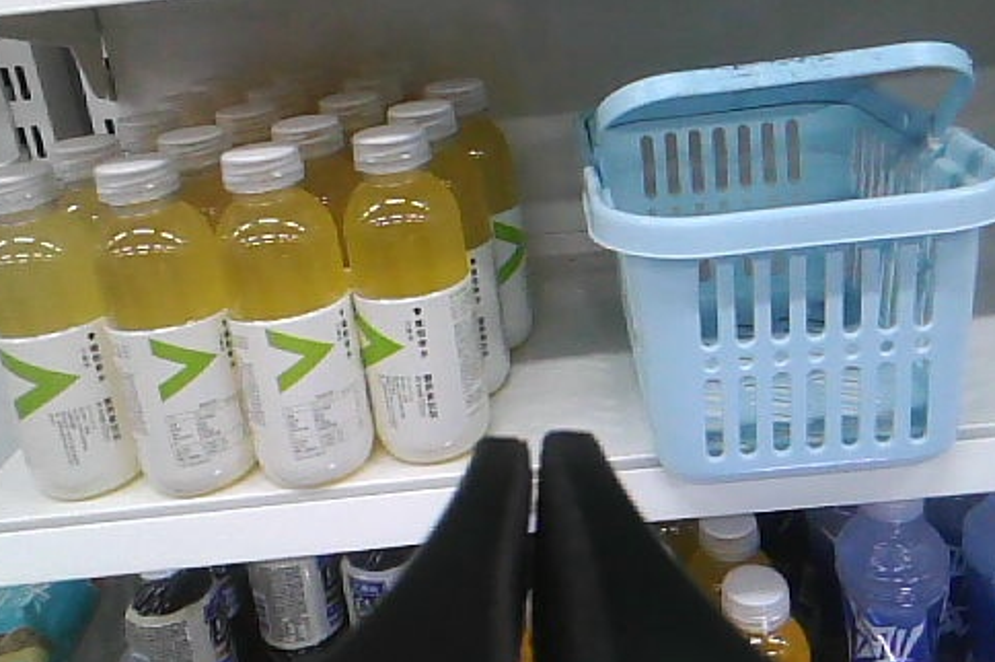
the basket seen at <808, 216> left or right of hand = right
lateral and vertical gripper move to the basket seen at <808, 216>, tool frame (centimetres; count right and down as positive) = [12.2, 7.8]
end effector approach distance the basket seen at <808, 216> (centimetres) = 31.2
